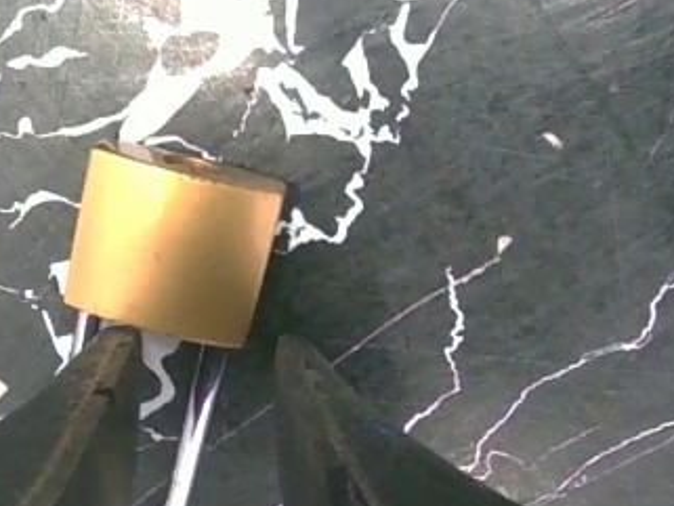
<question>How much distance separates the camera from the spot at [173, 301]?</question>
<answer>about 13.2 centimetres</answer>
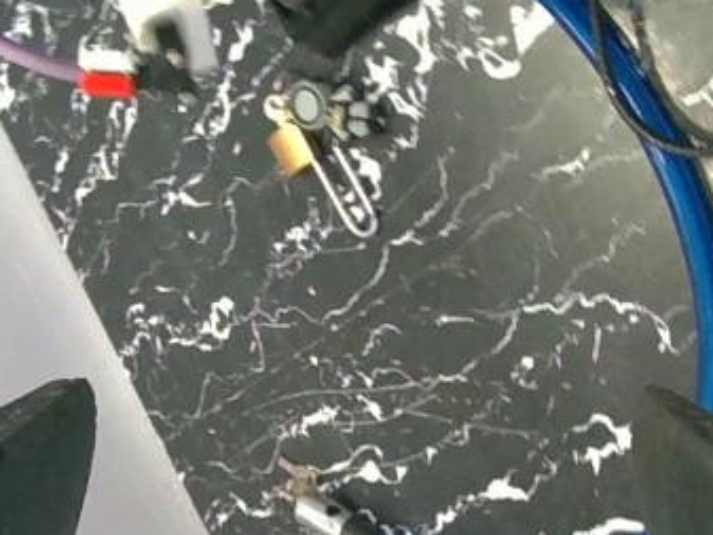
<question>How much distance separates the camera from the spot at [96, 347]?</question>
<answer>about 81.8 centimetres</answer>
